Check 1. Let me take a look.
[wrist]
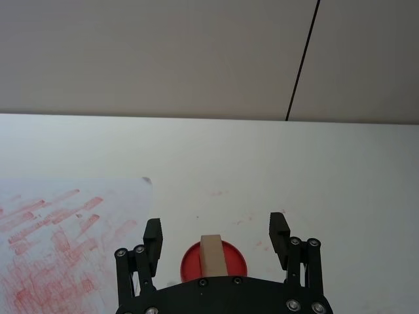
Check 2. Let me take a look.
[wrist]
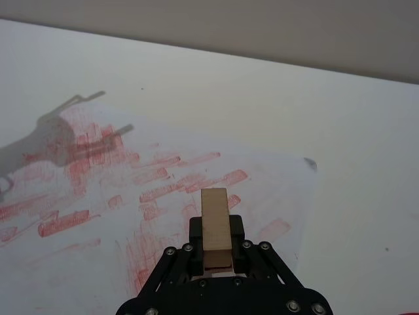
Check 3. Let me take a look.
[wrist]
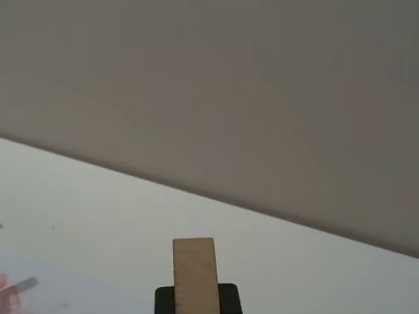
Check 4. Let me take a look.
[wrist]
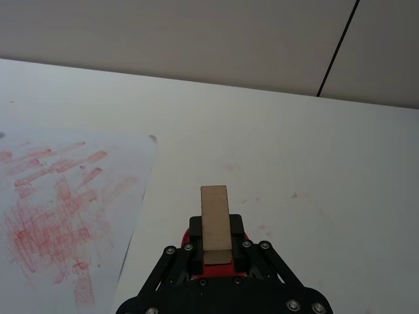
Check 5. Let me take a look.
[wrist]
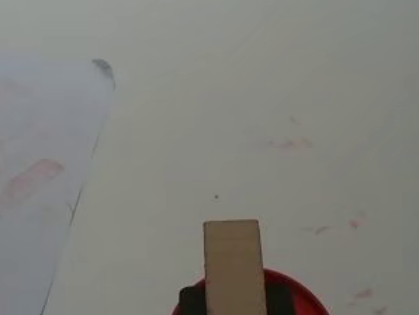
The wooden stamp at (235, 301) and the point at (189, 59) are eighteen centimetres apart.
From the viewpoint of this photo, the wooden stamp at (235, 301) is sixteen centimetres away.
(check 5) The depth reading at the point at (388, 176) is twenty-six centimetres.
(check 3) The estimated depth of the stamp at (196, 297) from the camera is fifteen centimetres.
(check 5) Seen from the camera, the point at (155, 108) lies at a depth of twenty-eight centimetres.
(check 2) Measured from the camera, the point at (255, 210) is twenty-one centimetres away.
